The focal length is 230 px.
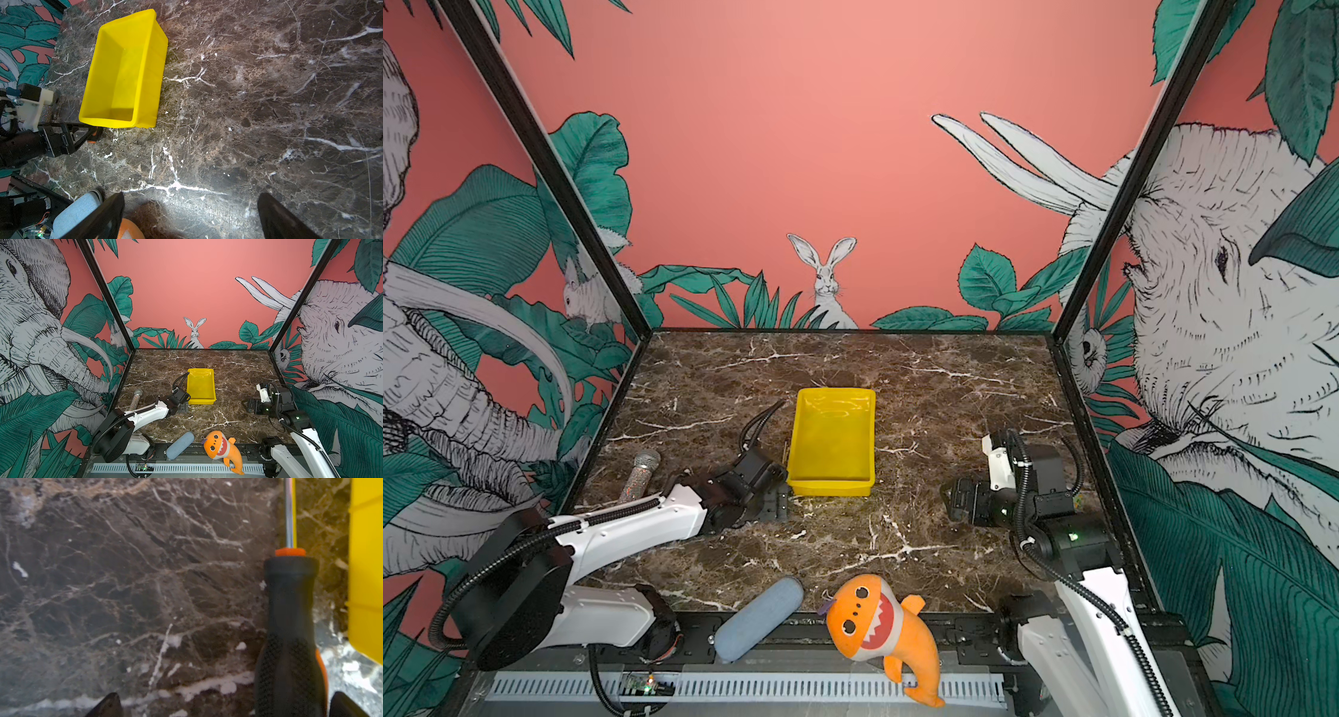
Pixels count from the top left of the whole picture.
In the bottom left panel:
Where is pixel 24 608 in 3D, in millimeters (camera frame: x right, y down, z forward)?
(-80, 4, 128)

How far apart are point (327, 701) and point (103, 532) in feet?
0.404

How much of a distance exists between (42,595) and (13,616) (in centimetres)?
1.7

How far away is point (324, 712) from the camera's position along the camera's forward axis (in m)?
0.087

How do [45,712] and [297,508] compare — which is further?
[45,712]

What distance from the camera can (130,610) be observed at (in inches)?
4.77

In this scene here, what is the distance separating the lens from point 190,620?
0.387 ft

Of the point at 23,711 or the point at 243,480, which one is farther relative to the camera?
the point at 23,711

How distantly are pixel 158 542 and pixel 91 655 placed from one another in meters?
0.061

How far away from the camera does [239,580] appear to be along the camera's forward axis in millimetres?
113

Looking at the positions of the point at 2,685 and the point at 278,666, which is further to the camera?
the point at 2,685

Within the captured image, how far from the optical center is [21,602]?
12.8cm

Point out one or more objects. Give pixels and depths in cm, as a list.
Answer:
- marble counter (80, 553): 12.2 cm
- screwdriver (290, 658): 8.9 cm

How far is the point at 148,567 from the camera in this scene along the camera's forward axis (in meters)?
0.119

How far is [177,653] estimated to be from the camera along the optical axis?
0.120 m

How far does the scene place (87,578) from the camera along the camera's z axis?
123mm

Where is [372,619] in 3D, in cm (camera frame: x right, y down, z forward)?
(7.4, 0.9, 8.6)

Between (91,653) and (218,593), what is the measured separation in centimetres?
6.8
